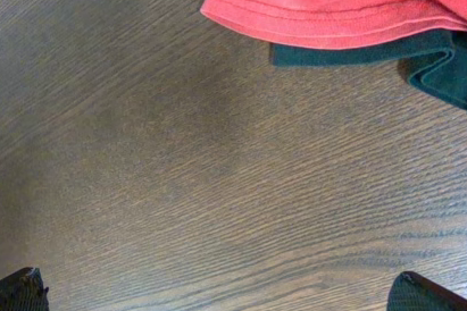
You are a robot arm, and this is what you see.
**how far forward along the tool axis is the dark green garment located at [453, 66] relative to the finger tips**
Approximately 11.9 centimetres.

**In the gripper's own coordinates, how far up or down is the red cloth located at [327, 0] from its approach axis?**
The gripper should go 6.4 centimetres up.

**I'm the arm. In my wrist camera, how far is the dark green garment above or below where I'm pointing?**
The dark green garment is 3.4 centimetres up.

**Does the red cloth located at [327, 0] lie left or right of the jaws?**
Right, no doubt.

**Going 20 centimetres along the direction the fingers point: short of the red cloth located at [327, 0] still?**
No

